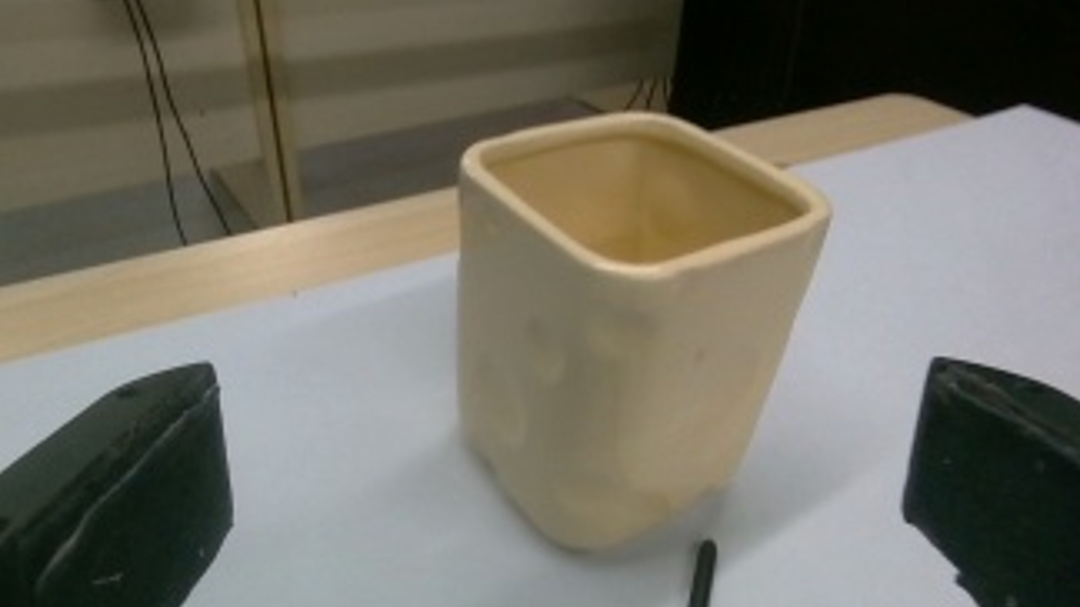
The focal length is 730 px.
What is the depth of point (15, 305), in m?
0.353
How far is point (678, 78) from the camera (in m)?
1.368
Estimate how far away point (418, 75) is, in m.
1.492
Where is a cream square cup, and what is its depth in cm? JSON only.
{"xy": [641, 238], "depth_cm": 25.4}
